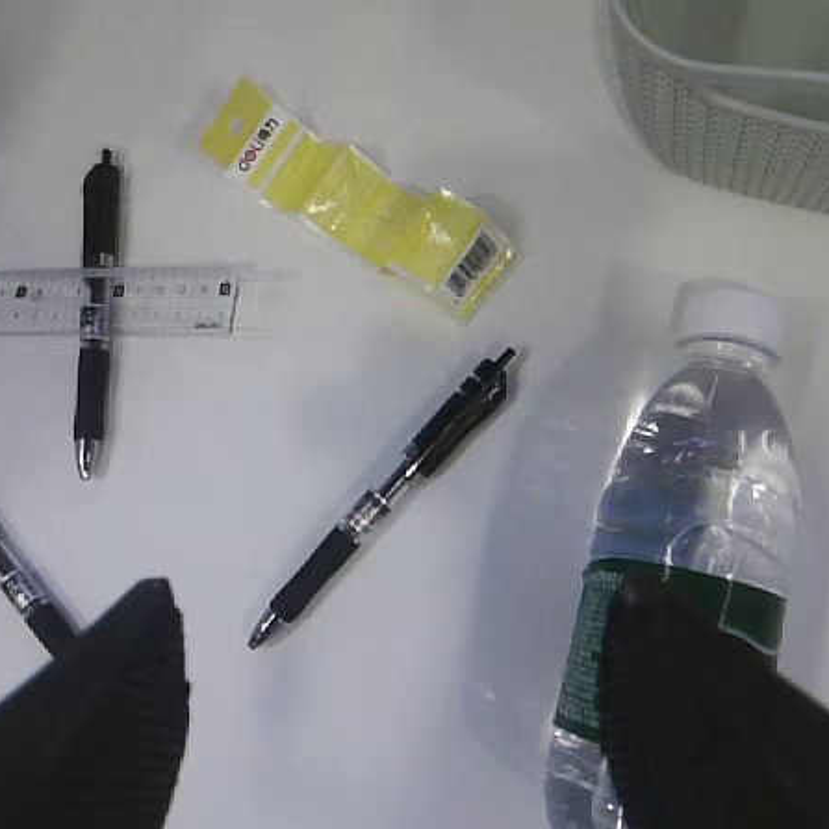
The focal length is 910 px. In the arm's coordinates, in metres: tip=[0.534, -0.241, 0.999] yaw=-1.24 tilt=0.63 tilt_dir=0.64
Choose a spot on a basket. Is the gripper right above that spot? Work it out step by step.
Basket: at (781, 140)
Where the gripper would land: (506, 578)
Offset right in the image ~ 0.092 m
Offset up in the image ~ 0.133 m
Image right, in the arm's axes = (cos(yaw), sin(yaw)) = (cos(-1.24), sin(-1.24)) = (0.325, -0.946)
Image up, in the arm's axes = (-sin(yaw), cos(yaw)) = (0.946, 0.325)
Move = offset right * image right + offset up * image up = 0.092 * (0.325, -0.946) + 0.133 * (0.946, 0.325) = (0.156, -0.044) m
New position = tip + move = (0.534, -0.241) + (0.156, -0.044) = (0.690, -0.285) m
Distance to move = sqrt(0.156**2 + (-0.044)**2) = 0.162 m
Lined up (within 0.02 m)? 0.162 >= 0.02, so no
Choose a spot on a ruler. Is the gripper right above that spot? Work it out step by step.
Ruler: at (78, 303)
Where the gripper would land: (506, 578)
Offset right in the image ~ -0.177 m
Offset up in the image ~ 0.116 m
Image right, in the arm's axes = (cos(yaw), sin(yaw)) = (cos(-1.24), sin(-1.24)) = (0.325, -0.946)
Image up, in the arm's axes = (-sin(yaw), cos(yaw)) = (0.946, 0.325)
Move = offset right * image right + offset up * image up = -0.177 * (0.325, -0.946) + 0.116 * (0.946, 0.325) = (0.052, 0.205) m
New position = tip + move = (0.534, -0.241) + (0.052, 0.205) = (0.586, -0.036) m
Distance to move = sqrt(0.052**2 + 0.205**2) = 0.211 m
Lined up (within 0.02 m)? 0.211 >= 0.02, so no
